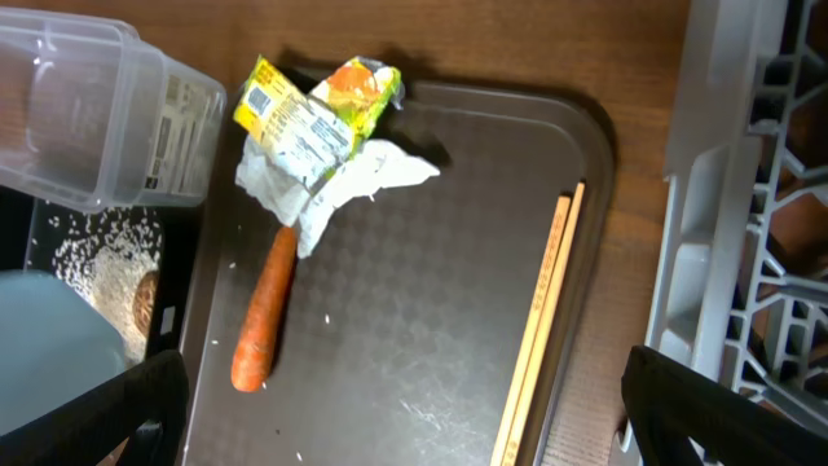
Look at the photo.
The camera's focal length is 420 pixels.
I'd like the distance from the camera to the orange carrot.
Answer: 0.317 meters
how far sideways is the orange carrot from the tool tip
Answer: left by 0.117 meters
